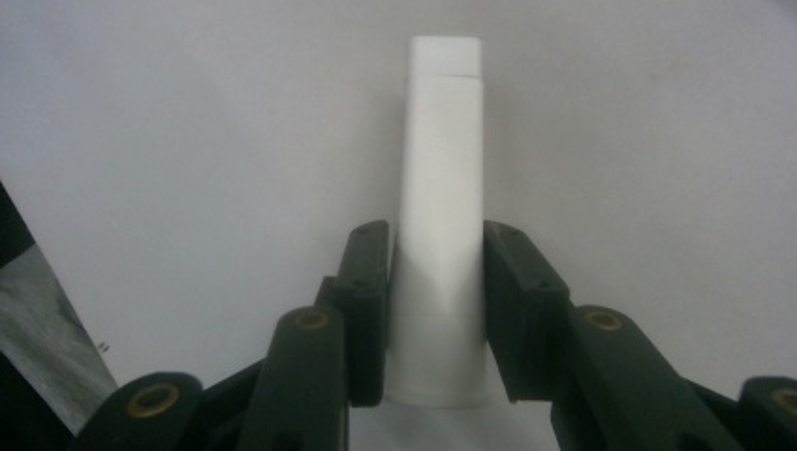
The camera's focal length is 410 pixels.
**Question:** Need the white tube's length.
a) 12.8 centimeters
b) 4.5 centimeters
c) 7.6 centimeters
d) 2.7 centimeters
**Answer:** c)

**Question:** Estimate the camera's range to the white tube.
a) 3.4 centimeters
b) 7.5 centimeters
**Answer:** b)

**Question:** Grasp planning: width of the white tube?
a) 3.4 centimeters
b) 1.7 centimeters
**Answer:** b)

